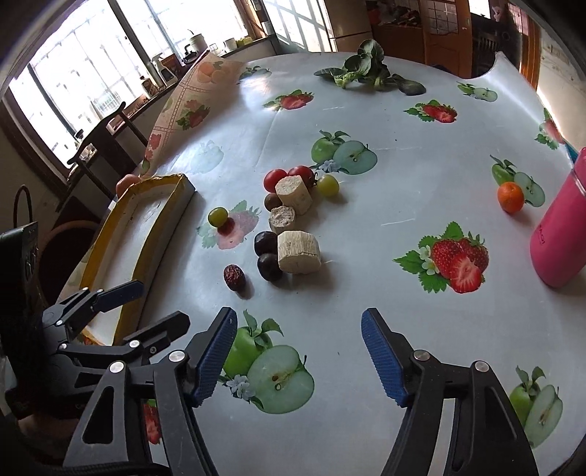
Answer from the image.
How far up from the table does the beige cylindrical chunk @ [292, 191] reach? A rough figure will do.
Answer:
3 cm
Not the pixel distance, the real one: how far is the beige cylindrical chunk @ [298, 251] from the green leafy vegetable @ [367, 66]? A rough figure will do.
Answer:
39 cm
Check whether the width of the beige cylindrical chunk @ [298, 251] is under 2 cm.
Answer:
No
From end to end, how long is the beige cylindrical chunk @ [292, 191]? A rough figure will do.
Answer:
5 cm
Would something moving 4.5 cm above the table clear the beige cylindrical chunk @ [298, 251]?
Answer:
Yes
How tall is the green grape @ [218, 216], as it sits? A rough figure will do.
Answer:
2 cm
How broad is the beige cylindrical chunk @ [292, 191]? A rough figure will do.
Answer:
3 cm
